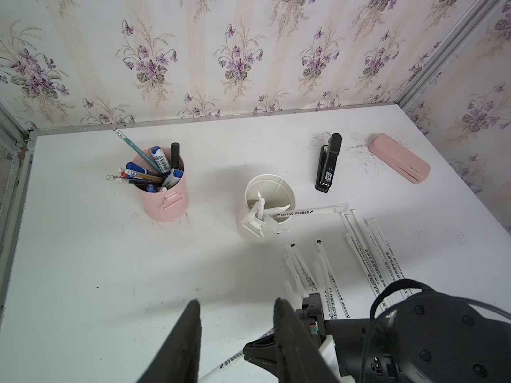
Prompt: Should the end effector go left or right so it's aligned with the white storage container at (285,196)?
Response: right

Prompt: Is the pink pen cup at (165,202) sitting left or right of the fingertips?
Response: left

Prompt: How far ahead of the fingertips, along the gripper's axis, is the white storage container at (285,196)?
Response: 29.8 centimeters

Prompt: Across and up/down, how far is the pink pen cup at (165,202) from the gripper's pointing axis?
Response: left 13.3 centimeters, then down 9.8 centimeters

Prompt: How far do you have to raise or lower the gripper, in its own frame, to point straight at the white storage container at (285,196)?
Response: down 10.9 centimeters

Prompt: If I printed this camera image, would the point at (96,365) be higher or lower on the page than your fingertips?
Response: lower

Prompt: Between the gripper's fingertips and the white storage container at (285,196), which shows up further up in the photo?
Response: the white storage container at (285,196)

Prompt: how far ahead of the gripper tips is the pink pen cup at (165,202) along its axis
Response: 25.7 centimeters

